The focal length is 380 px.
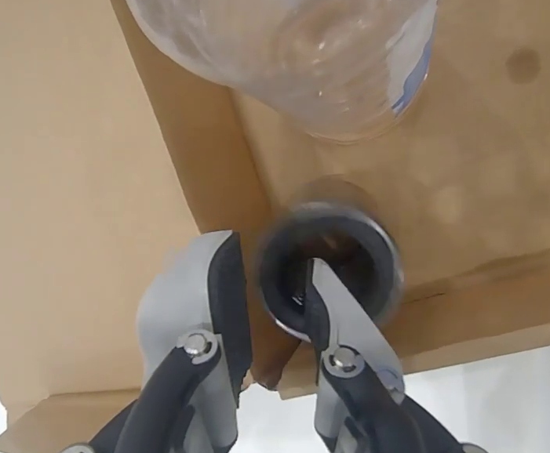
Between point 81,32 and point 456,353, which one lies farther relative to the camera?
point 81,32

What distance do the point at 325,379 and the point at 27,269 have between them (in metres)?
0.218

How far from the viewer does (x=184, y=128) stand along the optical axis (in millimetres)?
165

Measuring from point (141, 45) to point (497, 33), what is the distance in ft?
0.503

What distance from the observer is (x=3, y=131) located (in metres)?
0.214

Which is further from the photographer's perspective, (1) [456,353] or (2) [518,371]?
(2) [518,371]

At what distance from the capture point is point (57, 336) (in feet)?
0.714

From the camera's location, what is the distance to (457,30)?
17.5 cm

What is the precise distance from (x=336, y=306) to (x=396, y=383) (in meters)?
0.030

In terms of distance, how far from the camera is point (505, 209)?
6.92 inches

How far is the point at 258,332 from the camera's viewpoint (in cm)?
15.9

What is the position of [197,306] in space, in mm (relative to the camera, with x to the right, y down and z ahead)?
(-22, 22, 104)

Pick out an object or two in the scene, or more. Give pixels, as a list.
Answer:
- black ring [369, 258]

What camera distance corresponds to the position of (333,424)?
8.5cm

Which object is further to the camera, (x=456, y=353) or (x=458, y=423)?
(x=458, y=423)

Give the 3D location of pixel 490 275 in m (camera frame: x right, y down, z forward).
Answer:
(0.103, 0.023, 0.178)

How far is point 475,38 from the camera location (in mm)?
173

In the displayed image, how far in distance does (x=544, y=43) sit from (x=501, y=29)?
19 mm
